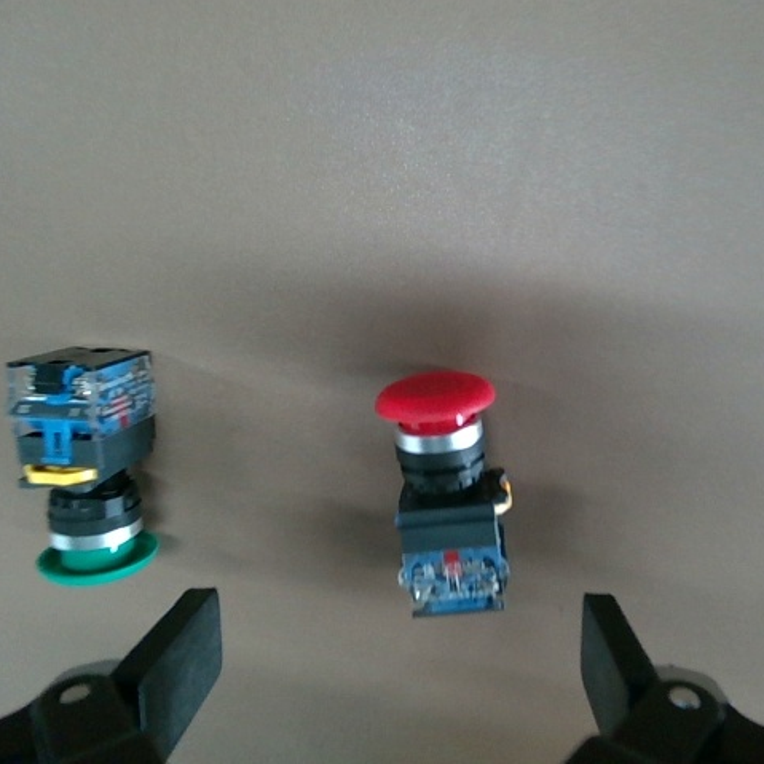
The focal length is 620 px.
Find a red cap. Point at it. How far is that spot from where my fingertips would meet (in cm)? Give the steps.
Where the fingertips would meet: pixel (406, 608), depth ≈ 16.4 cm
Red cap: pixel (431, 404), depth ≈ 19.2 cm
Forward = object depth − fingertip depth = 19.2 − 16.4 = 2.8 cm
Right of the fingertips ≈ 0.6 cm
Down from the fingertips ≈ -5.3 cm
Total distance = √(forward² + right² + down²) = √(2.8² + 0.6² + (-5.3)²) = 6.0 cm
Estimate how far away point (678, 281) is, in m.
0.206
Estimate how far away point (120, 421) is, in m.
0.210
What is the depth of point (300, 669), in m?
0.253
